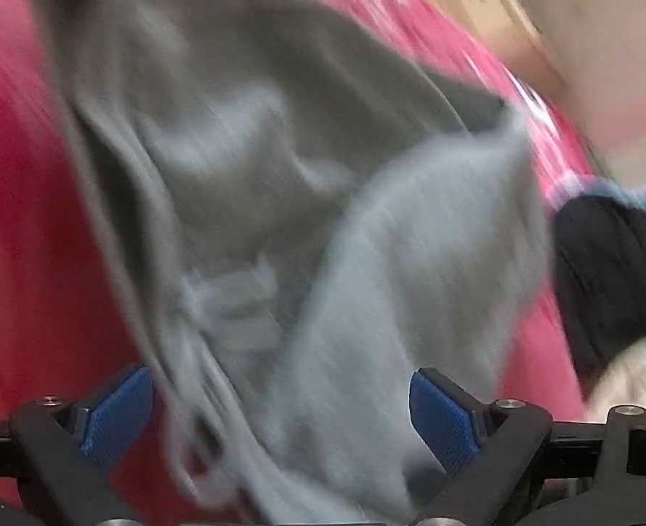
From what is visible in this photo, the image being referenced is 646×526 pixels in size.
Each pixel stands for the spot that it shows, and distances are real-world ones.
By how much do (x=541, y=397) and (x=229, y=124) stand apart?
0.41m

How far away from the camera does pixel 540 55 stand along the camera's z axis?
1.32 meters

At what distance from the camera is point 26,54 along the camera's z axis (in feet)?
0.71

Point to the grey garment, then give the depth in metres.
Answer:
[279,206], 0.280 metres

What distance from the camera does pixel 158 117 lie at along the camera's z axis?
0.24m

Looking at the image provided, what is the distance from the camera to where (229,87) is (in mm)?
283

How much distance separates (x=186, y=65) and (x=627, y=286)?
646 millimetres

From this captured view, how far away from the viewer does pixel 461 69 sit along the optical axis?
2.412 feet

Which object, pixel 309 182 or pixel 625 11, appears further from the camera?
pixel 625 11

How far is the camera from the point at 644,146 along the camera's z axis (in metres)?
1.31

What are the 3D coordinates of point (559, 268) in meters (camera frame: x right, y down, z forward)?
(0.323, 0.009, 0.695)

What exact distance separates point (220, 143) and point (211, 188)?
2.9 centimetres

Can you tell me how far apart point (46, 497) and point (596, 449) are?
0.10m

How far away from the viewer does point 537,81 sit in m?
1.45

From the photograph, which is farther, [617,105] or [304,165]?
[617,105]

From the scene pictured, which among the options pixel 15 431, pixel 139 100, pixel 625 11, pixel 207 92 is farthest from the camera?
pixel 625 11

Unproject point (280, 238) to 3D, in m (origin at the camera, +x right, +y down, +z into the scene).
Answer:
(-0.022, -0.013, 0.275)

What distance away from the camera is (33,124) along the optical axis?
209 millimetres
